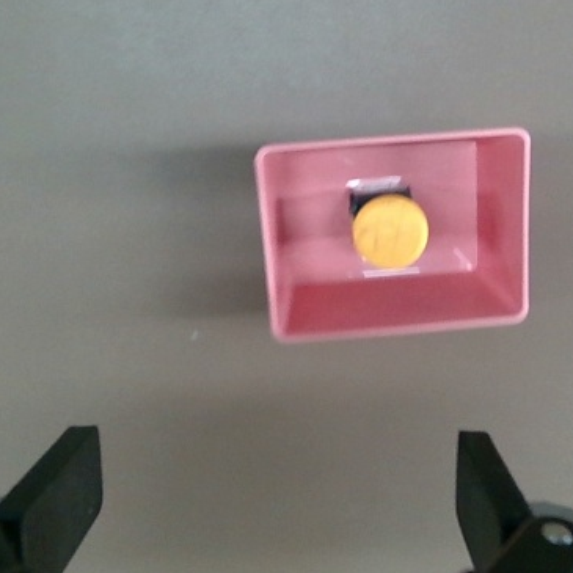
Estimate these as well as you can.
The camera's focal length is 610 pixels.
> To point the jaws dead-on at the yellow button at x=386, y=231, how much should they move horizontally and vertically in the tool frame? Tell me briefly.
It's 45 mm right and 39 mm up.
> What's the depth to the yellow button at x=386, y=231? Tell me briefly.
I'd say 314 mm.
